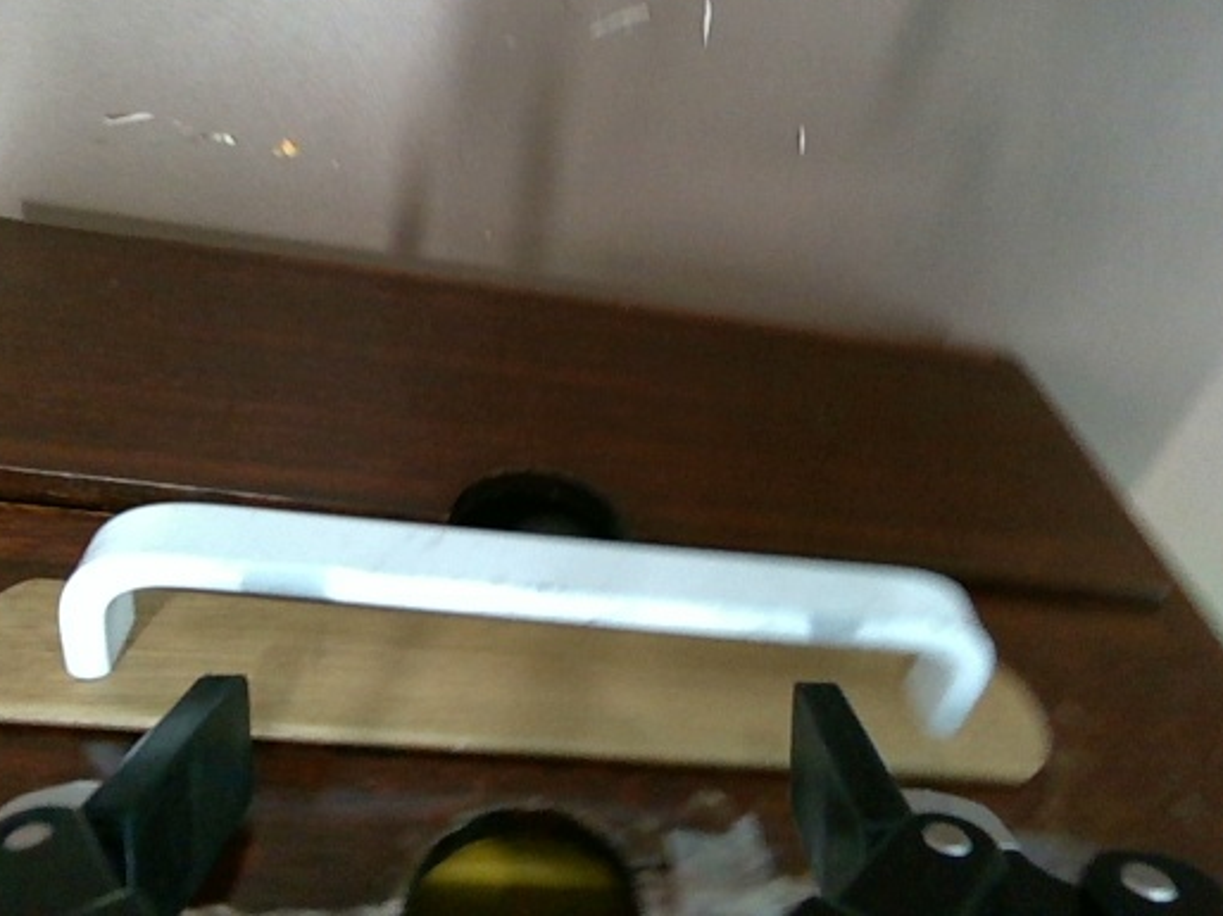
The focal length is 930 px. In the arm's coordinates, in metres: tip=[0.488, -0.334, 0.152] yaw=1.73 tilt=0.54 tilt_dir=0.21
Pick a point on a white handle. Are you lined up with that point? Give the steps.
White handle: at (162, 546)
Spot straight below the gripper: (523, 664)
Gap right in the image: about -0.056 m
Gap up in the image: about 0.036 m
Image right, in the arm's axes = (cos(yaw), sin(yaw)) = (cos(1.73), sin(1.73)) = (-0.159, 0.987)
Image up, in the arm's axes = (-sin(yaw), cos(yaw)) = (-0.987, -0.159)
Move = gap right * image right + gap up * image up = -0.056 * (-0.159, 0.987) + 0.036 * (-0.987, -0.159) = (-0.027, -0.061) m
Goal = tip + move = (0.488, -0.334) + (-0.027, -0.061) = (0.461, -0.395) m
Length of the move = sqrt((-0.027)^2 + (-0.061)^2) = 0.067 m
Lined up (within 0.02 m)? 0.067 >= 0.02, so no
